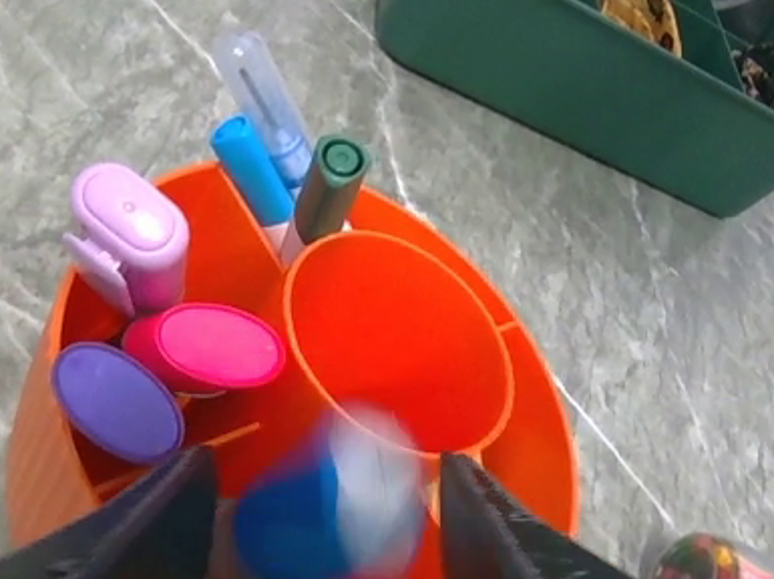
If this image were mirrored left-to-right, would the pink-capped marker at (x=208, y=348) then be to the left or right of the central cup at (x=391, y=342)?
right
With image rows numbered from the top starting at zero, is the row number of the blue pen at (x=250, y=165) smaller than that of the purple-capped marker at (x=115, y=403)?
yes
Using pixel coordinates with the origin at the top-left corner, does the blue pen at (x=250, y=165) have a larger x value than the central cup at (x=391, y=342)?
no
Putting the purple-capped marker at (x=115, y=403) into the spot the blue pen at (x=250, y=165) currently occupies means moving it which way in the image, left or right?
right
